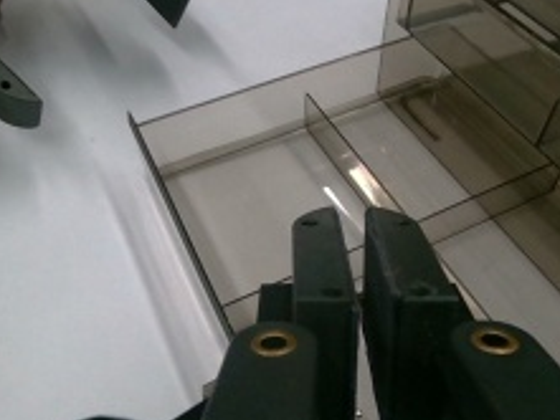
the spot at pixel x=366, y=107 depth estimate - 23 centimeters.
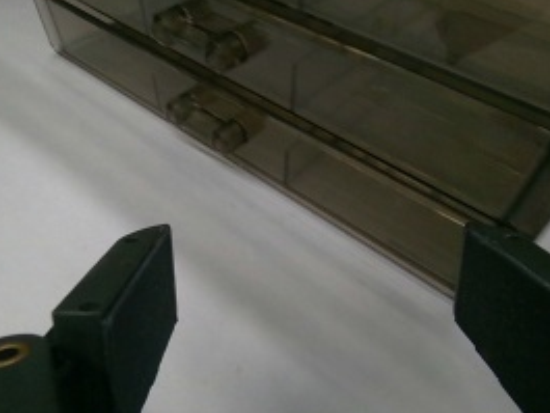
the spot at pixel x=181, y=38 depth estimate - 15 centimeters.
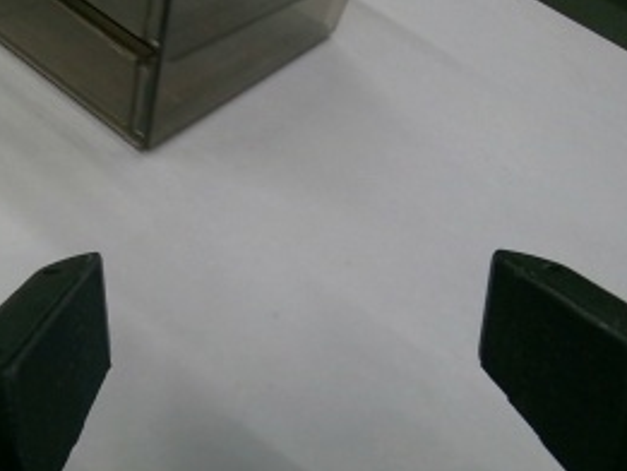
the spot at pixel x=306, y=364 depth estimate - 15 centimeters.
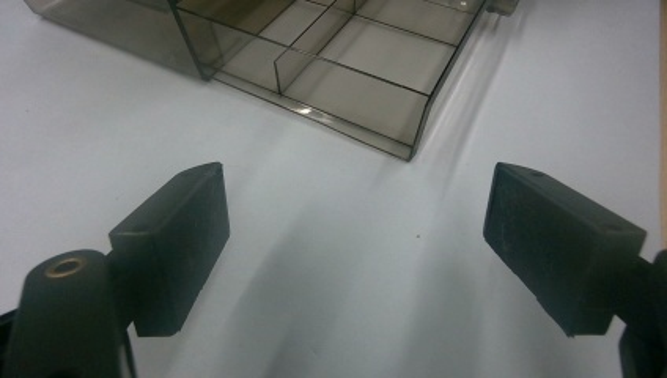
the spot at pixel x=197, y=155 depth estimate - 14 centimeters.
